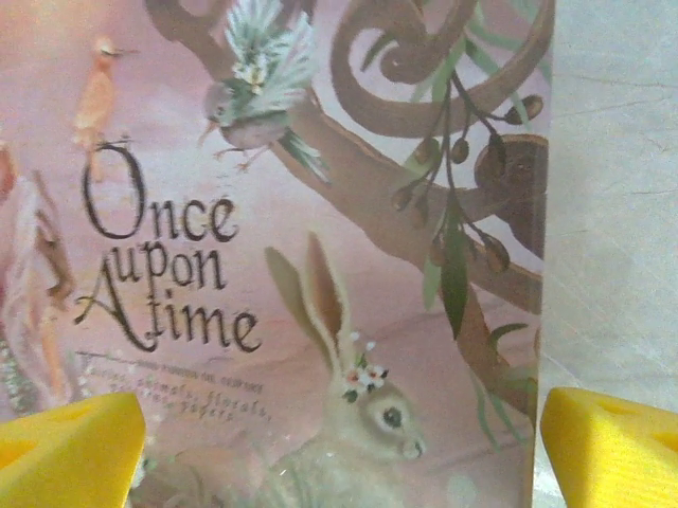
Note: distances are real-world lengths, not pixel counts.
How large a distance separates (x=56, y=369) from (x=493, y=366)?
0.142 metres

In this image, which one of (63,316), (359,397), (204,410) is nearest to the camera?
(359,397)

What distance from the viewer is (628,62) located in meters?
0.131

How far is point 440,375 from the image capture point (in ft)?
0.277

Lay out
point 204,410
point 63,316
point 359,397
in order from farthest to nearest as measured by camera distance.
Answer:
point 63,316, point 204,410, point 359,397

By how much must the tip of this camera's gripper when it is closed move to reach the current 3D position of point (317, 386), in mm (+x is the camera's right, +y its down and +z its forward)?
(-5, -4, 5)

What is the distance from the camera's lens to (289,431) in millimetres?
103

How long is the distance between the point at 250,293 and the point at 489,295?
55mm

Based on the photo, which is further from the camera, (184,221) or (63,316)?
(63,316)

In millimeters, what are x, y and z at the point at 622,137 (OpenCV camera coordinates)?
(94, -39, 135)

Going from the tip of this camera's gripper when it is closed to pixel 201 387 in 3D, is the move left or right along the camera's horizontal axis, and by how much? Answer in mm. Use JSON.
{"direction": "left", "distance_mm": 38}

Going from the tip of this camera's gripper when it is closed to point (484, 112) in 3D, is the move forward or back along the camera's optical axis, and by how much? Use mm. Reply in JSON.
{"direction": "back", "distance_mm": 20}

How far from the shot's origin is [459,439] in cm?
8.5

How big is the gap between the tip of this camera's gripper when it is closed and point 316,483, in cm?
2.4

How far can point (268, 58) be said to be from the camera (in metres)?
0.089

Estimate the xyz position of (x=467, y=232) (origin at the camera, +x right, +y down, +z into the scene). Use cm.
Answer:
(2.5, -0.4, 7.8)

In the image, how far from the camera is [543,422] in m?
0.093

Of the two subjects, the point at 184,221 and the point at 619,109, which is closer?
the point at 184,221

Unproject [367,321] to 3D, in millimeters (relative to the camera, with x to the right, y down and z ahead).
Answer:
(7, 14, 89)

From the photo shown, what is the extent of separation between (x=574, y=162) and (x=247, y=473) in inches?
5.61

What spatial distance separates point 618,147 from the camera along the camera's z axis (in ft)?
0.445

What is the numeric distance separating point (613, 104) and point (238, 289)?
5.20 inches

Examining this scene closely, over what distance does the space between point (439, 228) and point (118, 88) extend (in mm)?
91

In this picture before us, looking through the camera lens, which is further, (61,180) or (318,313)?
(61,180)

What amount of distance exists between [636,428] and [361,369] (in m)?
0.050

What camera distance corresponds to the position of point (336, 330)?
9.3 centimetres

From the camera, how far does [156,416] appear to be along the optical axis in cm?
12.4
